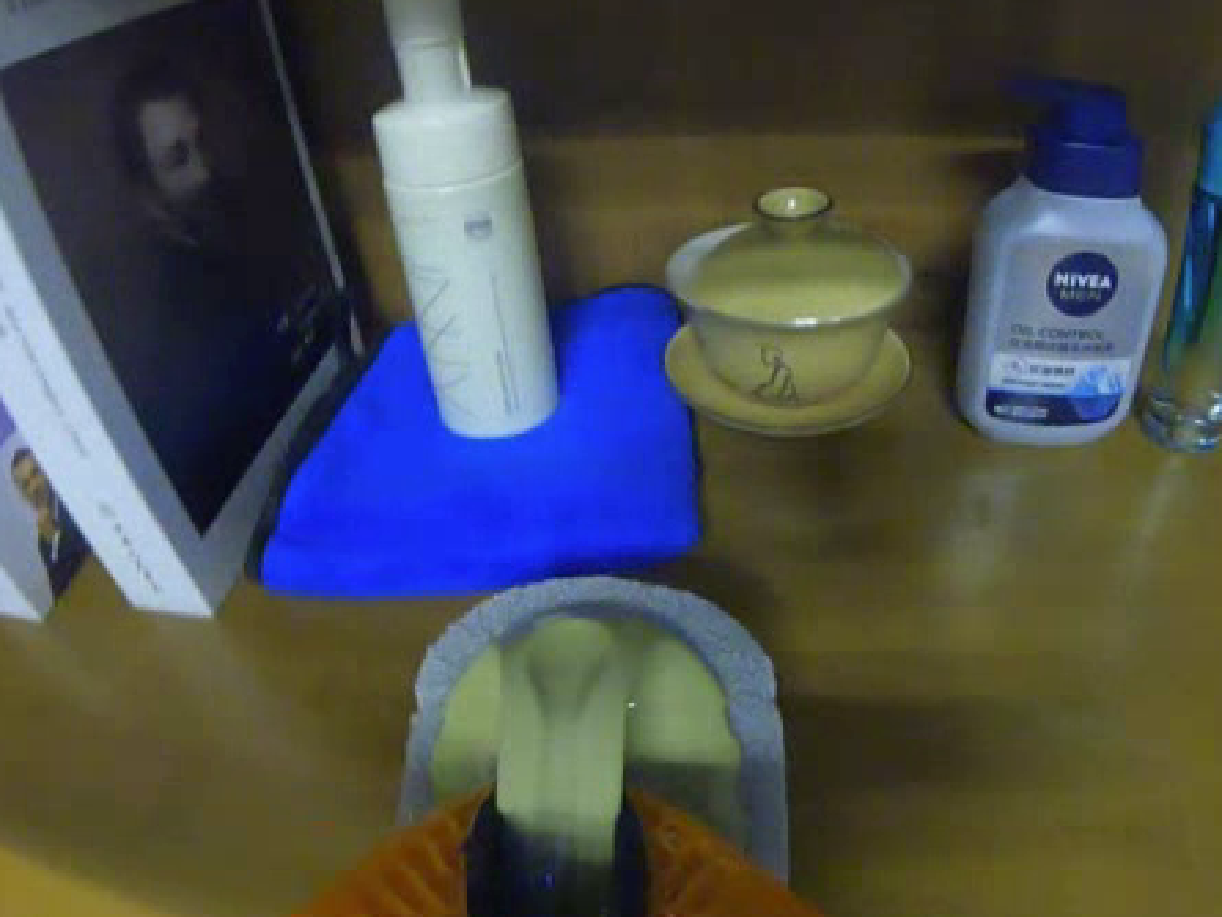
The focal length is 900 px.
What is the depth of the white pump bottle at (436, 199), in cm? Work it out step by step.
Real size ≈ 4.4 cm
Edge pixels: (385, 210), (525, 181)
Size in the image = √((525 − 385)² + (210 − 181)²) = 143 px
Depth = focal length × real size / size in the image = 900 × 4.4 / 143 = 27.7 cm
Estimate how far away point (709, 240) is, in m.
0.31
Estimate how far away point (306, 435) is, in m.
0.32
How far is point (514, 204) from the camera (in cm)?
26.6
